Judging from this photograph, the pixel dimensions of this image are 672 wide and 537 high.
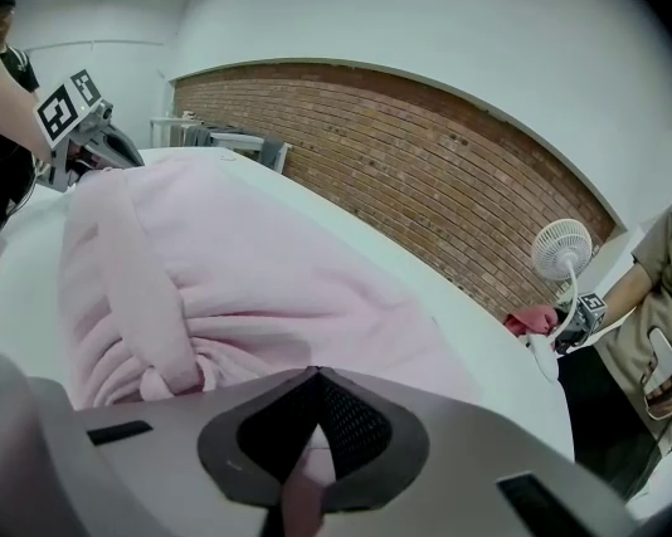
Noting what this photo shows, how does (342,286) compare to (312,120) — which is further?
(312,120)

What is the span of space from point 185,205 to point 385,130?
1.291m

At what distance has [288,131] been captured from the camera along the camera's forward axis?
4.575 ft

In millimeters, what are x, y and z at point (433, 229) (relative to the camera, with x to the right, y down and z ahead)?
(635, -255, 1171)

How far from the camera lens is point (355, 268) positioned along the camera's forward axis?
23.5cm

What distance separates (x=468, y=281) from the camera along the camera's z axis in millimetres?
1155

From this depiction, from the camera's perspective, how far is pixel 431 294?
0.288m

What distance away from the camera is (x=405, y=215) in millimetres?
1229

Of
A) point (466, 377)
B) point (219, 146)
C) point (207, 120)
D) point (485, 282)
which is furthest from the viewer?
point (207, 120)

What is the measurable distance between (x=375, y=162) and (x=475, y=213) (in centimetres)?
70.3

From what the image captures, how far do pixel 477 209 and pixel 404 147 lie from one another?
578 millimetres

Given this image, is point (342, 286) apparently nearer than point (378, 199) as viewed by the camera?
Yes

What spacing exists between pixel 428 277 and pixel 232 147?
1291 mm

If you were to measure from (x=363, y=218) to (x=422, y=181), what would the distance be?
480 millimetres

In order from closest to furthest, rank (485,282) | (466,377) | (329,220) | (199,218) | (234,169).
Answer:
(466,377) < (199,218) < (329,220) < (234,169) < (485,282)

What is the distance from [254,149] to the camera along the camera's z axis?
1.105 meters

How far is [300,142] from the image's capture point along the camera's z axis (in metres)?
1.391

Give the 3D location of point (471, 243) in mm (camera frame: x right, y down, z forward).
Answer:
(850, -162, 1073)

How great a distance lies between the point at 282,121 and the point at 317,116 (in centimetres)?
37.2

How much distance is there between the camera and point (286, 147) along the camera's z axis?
4.292 feet

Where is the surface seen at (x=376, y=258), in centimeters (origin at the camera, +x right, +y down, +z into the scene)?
(6.6, -1.6, 30.3)

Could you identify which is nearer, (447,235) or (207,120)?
(447,235)

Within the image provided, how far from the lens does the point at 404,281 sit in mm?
284
